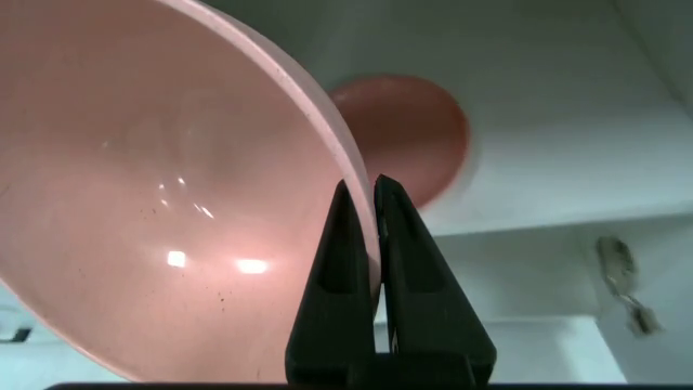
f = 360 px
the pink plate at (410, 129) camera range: 30 cm
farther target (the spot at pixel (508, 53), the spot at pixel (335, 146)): The spot at pixel (508, 53)
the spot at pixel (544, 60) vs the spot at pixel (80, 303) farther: The spot at pixel (544, 60)
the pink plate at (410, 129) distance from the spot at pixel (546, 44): 15 cm
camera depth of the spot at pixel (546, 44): 32 cm
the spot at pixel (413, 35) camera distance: 38 cm
